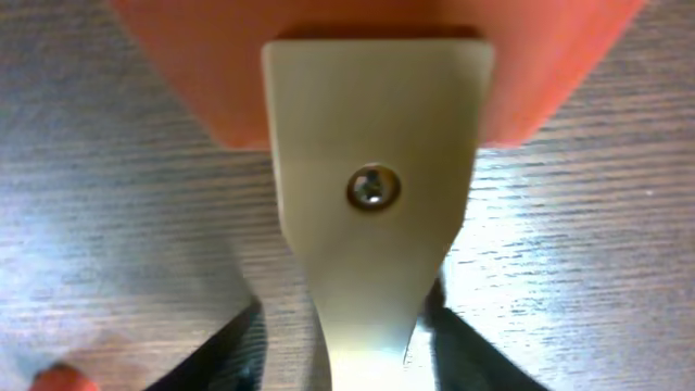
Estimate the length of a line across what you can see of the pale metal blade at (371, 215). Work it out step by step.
Real size ≈ 3.2 cm
Edges: (280, 215), (463, 215)
Size in the image = 463 - 280 = 183 px
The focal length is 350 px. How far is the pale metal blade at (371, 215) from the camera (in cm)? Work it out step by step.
Depth = focal length · real size / size in the image = 350 · 3.2 / 183 = 6.1 cm
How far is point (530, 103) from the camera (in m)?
0.056
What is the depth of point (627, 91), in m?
0.071
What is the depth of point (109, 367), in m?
0.104
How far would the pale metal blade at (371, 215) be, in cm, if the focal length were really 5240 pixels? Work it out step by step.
Depth = focal length · real size / size in the image = 5240 · 3.2 / 183 = 91.6 cm
